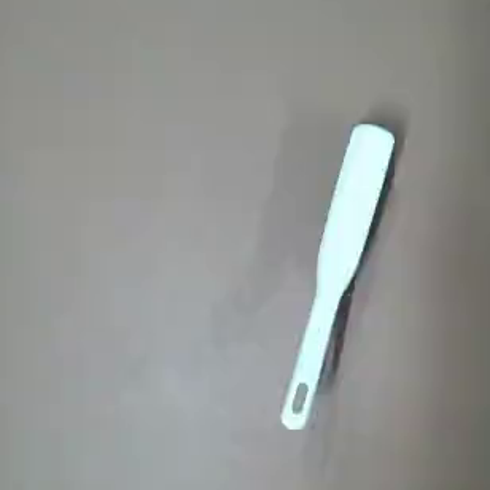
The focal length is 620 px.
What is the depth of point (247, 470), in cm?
64.0
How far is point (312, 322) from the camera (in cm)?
56.5
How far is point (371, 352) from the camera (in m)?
0.615
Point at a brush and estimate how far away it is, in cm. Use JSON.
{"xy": [338, 272], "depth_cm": 56.4}
